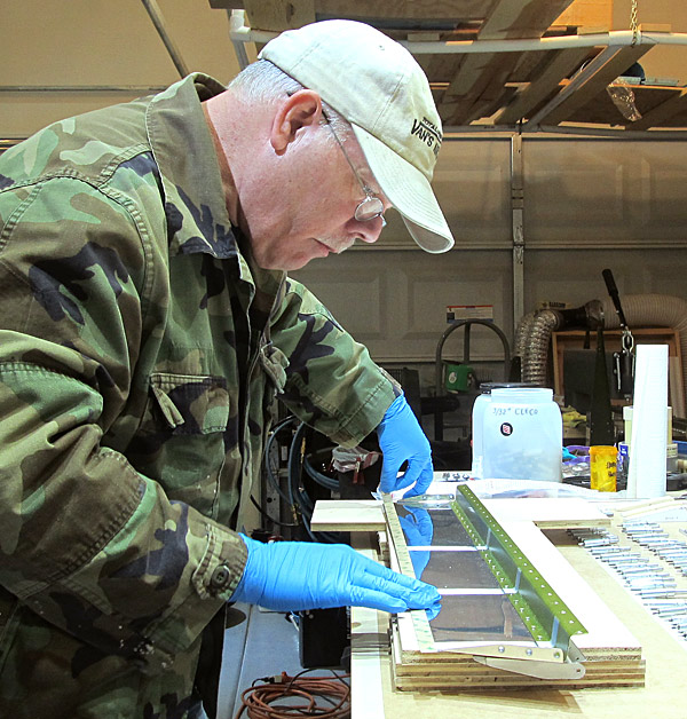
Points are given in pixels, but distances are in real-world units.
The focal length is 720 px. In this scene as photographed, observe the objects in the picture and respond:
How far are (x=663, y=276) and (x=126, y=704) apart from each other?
16.8 feet

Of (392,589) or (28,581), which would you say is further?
(392,589)

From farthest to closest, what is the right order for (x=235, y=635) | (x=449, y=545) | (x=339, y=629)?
(x=235, y=635) > (x=339, y=629) > (x=449, y=545)

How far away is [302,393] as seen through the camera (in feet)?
5.32

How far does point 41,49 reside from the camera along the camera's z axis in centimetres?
492

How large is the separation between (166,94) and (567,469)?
5.27 feet

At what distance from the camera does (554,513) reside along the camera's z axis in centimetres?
152

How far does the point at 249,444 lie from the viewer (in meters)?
1.25

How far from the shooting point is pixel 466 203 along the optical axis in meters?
5.20

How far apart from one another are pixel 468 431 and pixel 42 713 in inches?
153

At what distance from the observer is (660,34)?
3096 mm

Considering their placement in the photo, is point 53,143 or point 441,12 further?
point 441,12

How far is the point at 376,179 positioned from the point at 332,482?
189 centimetres

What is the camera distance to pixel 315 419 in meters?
1.68

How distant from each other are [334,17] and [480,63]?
2.81ft

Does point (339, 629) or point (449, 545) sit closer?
point (449, 545)

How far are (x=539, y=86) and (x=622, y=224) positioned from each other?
1828mm

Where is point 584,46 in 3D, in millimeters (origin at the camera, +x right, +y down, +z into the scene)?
(1033, -1342, 3088)

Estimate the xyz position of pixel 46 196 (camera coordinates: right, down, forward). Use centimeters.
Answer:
(-36, -20, 87)

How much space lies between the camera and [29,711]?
3.01ft

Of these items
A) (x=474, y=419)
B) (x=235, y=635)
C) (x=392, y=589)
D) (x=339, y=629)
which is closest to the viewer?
(x=392, y=589)

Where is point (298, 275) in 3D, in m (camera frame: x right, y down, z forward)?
(-0.32, -0.59, 5.08)

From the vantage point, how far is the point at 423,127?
1158 mm
